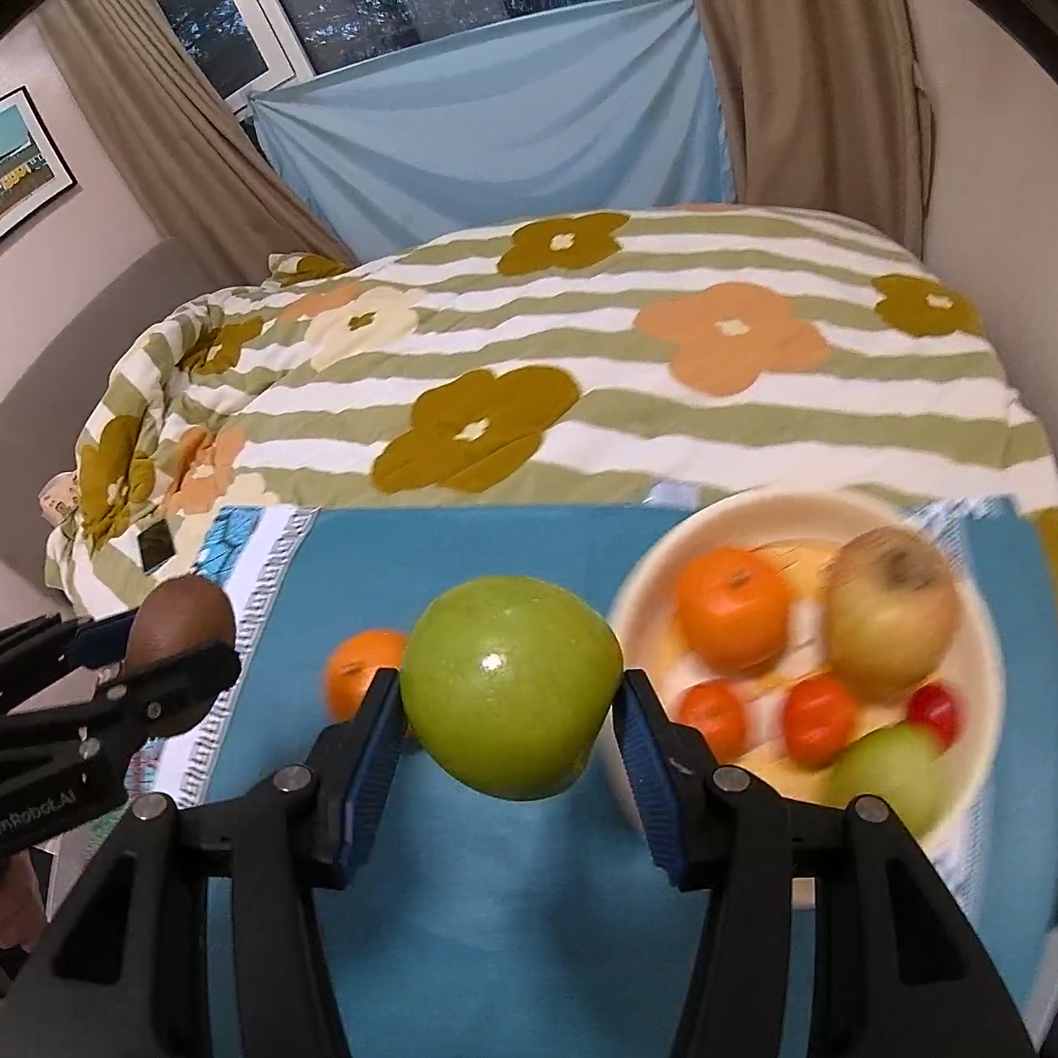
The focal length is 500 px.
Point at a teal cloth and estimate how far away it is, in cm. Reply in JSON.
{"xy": [495, 927], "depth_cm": 18.7}
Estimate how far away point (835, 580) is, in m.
0.179
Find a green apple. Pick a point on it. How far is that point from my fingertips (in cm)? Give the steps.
Where the fingertips would meet: pixel (511, 694), depth ≈ 12.9 cm
Green apple: pixel (513, 670), depth ≈ 9.2 cm
Forward = object depth - fingertip depth = 9.2 - 12.9 = -3.7 cm
Right of the fingertips ≈ 0.0 cm
Down from the fingertips ≈ -1.5 cm
Distance = √(forward² + right² + down²) = √((-3.7)² + 0.0² + (-1.5)²) = 4.0 cm
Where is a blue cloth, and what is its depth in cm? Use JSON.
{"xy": [350, 148], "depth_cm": 104.1}
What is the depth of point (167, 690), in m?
0.121
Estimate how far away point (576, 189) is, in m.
1.104
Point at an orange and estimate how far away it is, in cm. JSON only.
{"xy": [734, 601], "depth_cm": 19.3}
